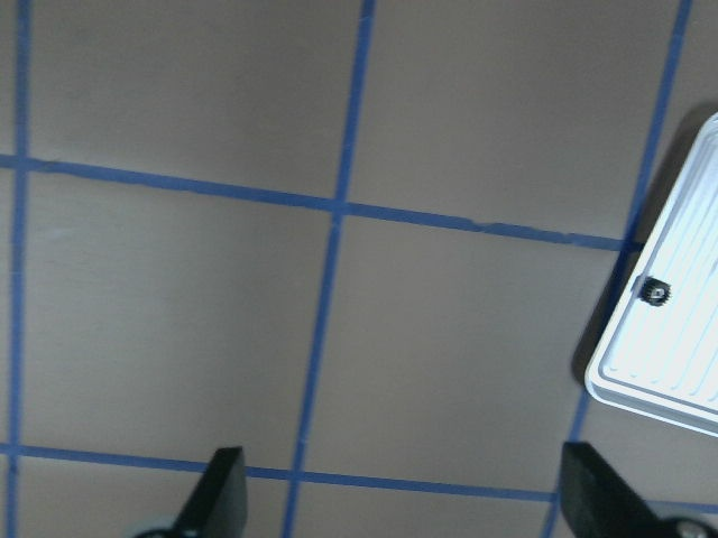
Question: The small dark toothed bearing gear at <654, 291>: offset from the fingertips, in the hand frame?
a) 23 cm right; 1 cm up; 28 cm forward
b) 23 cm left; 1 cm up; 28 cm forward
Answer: a)

